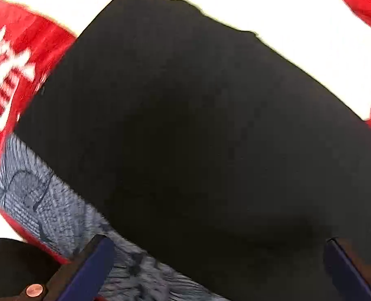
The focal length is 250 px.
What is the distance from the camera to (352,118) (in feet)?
0.477

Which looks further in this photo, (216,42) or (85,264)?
(216,42)

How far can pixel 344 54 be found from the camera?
0.232 metres

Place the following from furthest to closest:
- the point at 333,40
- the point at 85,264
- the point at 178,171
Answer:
1. the point at 333,40
2. the point at 178,171
3. the point at 85,264

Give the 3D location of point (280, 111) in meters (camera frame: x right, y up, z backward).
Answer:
(0.055, 0.024, -0.138)

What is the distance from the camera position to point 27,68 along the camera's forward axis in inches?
6.31

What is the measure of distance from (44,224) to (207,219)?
90mm

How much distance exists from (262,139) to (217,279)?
0.257ft

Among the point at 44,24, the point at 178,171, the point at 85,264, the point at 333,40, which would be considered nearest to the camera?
the point at 85,264

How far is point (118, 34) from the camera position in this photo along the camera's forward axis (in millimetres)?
138

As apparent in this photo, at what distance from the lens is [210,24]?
0.146 m

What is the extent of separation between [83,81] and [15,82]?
8.0cm

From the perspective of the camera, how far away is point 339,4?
0.921 feet

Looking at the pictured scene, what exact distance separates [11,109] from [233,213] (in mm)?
168

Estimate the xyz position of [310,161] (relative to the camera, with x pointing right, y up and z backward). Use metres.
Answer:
(0.072, -0.006, -0.133)

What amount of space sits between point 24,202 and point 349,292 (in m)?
0.166

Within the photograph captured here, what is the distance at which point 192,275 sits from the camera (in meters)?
0.114

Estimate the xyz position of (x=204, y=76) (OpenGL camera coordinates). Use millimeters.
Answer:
(10, 42, -137)

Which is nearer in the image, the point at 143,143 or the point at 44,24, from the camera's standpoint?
the point at 143,143

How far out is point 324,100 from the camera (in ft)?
0.473

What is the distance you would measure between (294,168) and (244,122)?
1.53 inches

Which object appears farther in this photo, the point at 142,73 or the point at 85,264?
the point at 142,73

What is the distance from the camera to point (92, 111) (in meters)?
0.128
